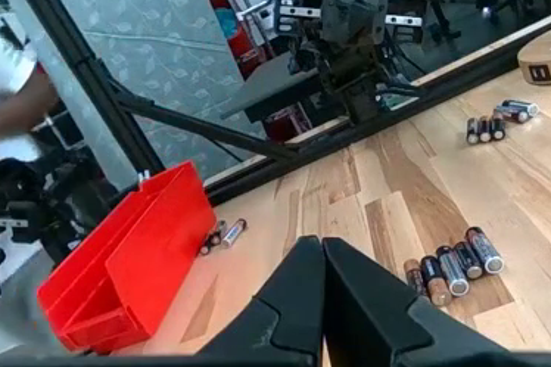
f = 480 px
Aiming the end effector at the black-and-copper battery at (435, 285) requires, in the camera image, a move down.
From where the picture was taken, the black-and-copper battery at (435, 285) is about 35.9 cm away.
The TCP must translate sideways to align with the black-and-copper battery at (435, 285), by 10.4 cm to the right.
